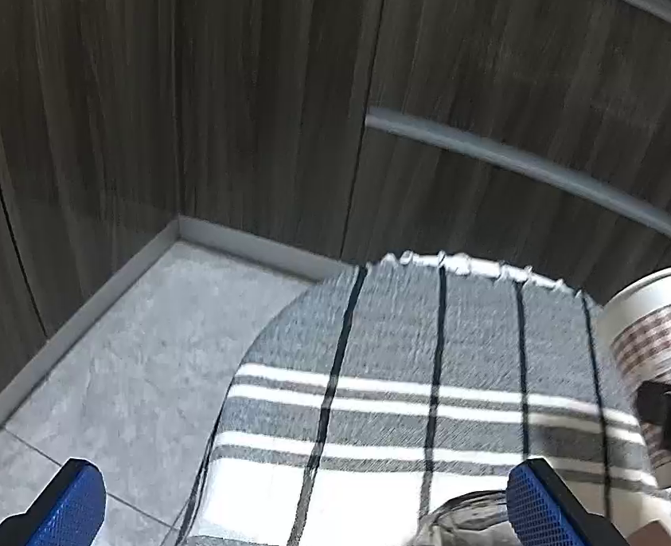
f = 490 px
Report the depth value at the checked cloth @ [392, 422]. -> ~0.267 metres
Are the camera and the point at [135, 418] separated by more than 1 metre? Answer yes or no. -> No
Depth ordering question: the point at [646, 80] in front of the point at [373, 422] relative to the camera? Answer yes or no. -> No
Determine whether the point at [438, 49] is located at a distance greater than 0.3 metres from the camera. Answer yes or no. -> Yes
